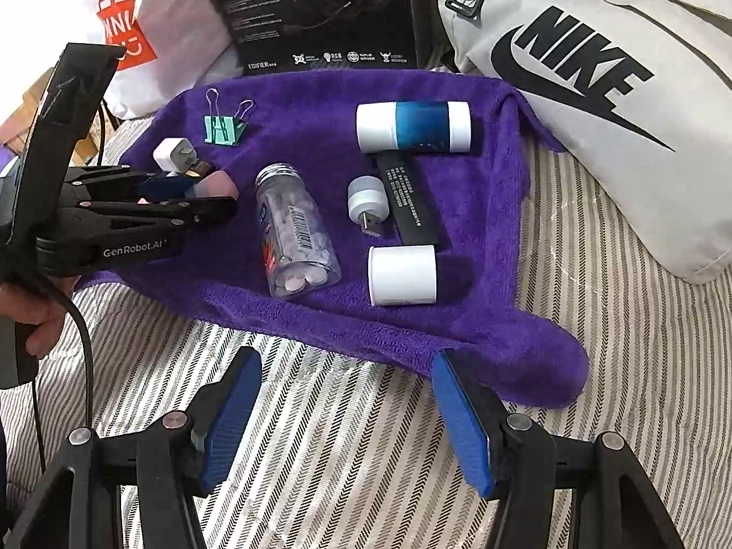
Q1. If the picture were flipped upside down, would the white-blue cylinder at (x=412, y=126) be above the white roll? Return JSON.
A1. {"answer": "no"}

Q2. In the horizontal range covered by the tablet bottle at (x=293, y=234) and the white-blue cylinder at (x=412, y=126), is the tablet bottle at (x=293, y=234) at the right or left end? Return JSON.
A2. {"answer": "left"}

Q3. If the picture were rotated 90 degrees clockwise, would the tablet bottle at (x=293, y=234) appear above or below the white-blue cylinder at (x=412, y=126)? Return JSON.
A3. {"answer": "above"}

